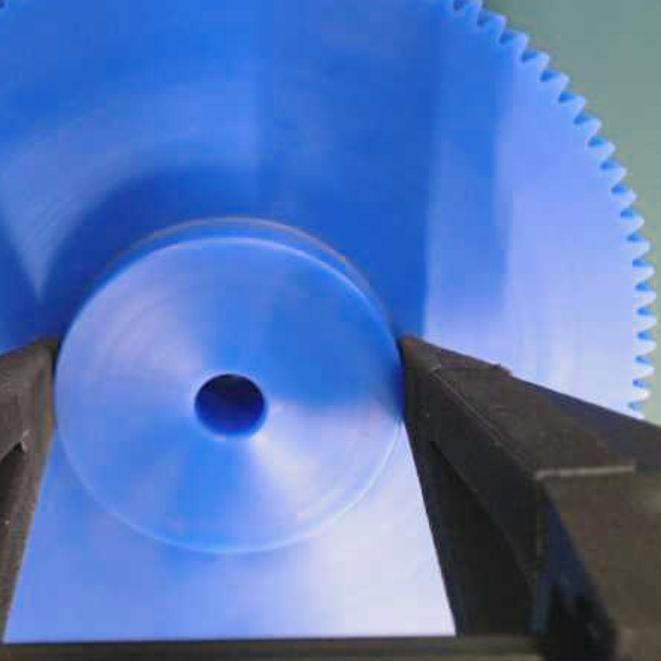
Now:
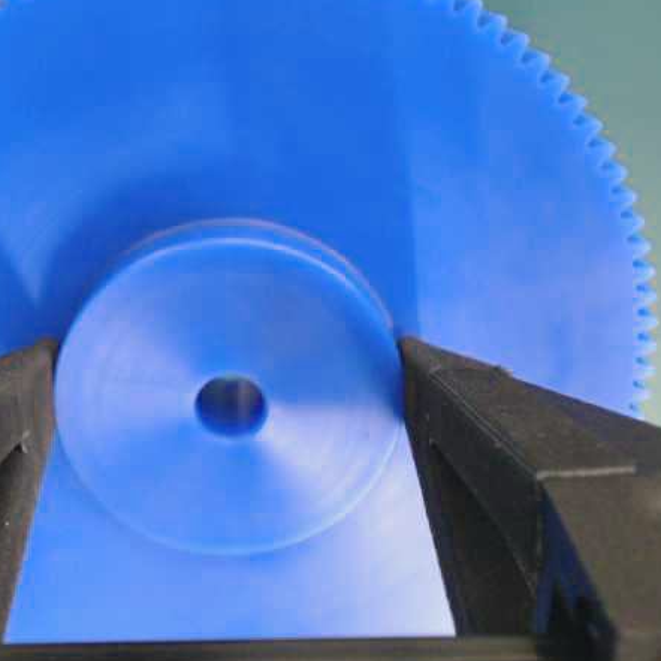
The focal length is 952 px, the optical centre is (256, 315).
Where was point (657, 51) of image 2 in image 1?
out of view
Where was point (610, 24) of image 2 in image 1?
out of view
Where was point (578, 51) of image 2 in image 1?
out of view
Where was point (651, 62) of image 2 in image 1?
out of view
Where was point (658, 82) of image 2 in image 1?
out of view
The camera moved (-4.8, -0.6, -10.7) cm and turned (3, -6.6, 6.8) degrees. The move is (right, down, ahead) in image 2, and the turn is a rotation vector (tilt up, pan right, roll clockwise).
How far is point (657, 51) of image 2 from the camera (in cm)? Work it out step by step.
Same point in image 1: out of view, so can't triangulate
Depth ≈ 29.1 cm
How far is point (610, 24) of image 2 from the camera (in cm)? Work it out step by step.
Same point in image 1: out of view, so can't triangulate
Depth ≈ 28.9 cm
